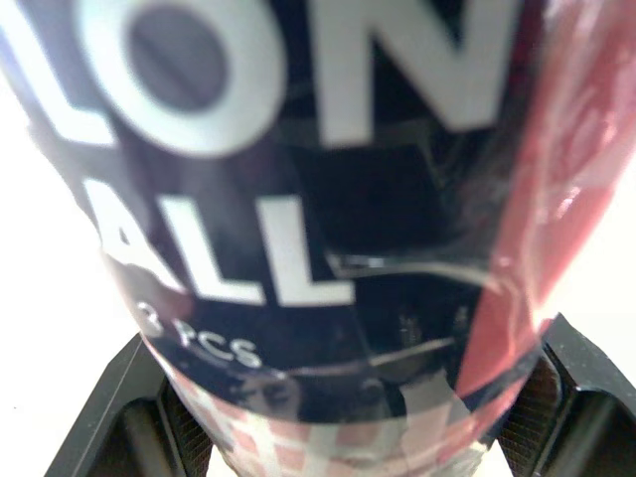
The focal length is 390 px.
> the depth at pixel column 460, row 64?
Approximately 3.5 cm.
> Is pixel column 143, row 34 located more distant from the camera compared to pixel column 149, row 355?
No.
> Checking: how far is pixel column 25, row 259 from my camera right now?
Approximately 14.8 cm.
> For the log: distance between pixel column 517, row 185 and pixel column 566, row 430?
Approximately 4.2 cm.
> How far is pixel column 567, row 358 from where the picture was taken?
Approximately 6.1 cm.
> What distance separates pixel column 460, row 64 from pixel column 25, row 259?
Approximately 17.1 cm.
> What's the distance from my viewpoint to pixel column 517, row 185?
Approximately 4.4 cm.
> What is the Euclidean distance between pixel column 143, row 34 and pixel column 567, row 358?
Approximately 7.2 cm.
